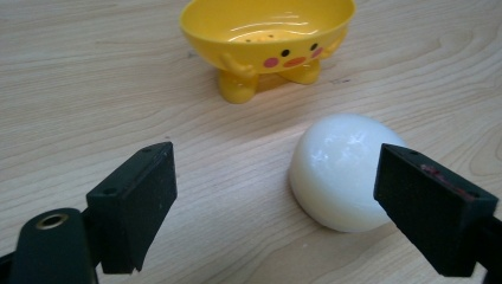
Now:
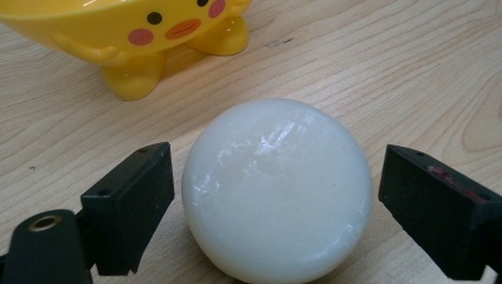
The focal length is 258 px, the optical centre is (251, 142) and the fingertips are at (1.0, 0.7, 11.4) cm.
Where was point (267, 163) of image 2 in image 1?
[355, 149]
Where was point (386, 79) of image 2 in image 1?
[416, 118]
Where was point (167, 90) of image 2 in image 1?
[260, 101]
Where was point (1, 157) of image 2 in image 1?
[145, 127]
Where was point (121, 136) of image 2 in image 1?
[228, 126]
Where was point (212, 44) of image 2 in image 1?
[294, 74]
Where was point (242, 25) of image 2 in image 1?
[317, 65]
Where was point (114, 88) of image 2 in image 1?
[226, 92]
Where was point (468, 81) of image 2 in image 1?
[474, 128]
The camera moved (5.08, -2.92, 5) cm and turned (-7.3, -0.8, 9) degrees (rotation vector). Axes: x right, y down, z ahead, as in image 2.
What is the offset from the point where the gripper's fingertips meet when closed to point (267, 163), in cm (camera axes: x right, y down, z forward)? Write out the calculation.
Same point in image 1: (355, 149)
Lens distortion: small
Without the rotation = (355, 149) rotated by (7.3, 0.8, -9) degrees = (357, 99)
Parallax in x = 357 - 267 = 90 px
Pixels from centre = 357 - 251 = 106 px
Depth = (focal length * move right - pixels from centre * move ahead) / parallax = (258 * 5.08 - 106 * 5) / 90 = (1310.64 - 530) / 90 = 780.64 / 90 = 8.7 cm
Right of the camera = (x - centre x) * depth / focal length = (267 - 251) * 8.7 / 258 = 0.5 cm
Down from the camera = (y - centre y) * depth / focal length = (163 - 142) * 8.7 / 258 = 0.7 cm
Offset = (right, down, depth) - fingertips = (0.5, 0.7, 8.7) - (1.0, 0.7, 11.4) = (-0.5, 0.0, -2.7) cm
If I closed now, would that point be between the fingertips? maybe
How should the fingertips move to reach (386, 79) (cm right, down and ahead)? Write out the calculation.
Same point in image 1: (416, 118)
Lens distortion: small
Without the rotation = (416, 118) rotated by (7.3, 0.8, -9) degrees = (417, 57)
Parallax in x = 417 - 386 = 31 px
Pixels from centre = 417 - 251 = 166 px
Depth = (focal length * move right - pixels from centre * move ahead) / parallax = (258 * 5.08 - 166 * 5) / 31 = (1310.64 - 830) / 31 = 480.64 / 31 = 15.5 cm
Right of the camera = (x - centre x) * depth / focal length = (386 - 251) * 15.5 / 258 = 8.1 cm
Down from the camera = (y - centre y) * depth / focal length = (79 - 142) * 15.5 / 258 = -3.8 cm
Offset = (right, down, depth) - fingertips = (8.1, -3.8, 15.5) - (1.0, 0.7, 11.4) = (7.1, -4.5, 4.1) cm
If I closed now, would that point be between the fingertips? no
